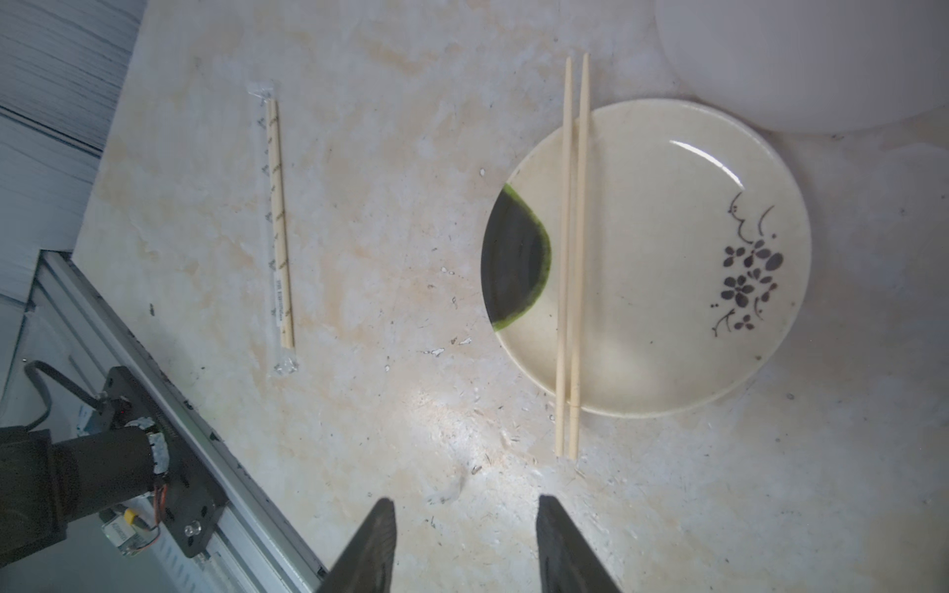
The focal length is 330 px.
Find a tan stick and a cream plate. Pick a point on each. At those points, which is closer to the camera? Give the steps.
Tan stick: pixel (284, 314), depth ≈ 27.1 cm
Cream plate: pixel (697, 215), depth ≈ 16.9 cm
Comparison: 16.9 < 27.1
Closer: cream plate
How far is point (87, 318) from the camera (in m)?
0.37
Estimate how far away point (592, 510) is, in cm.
19.2
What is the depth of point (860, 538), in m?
0.15
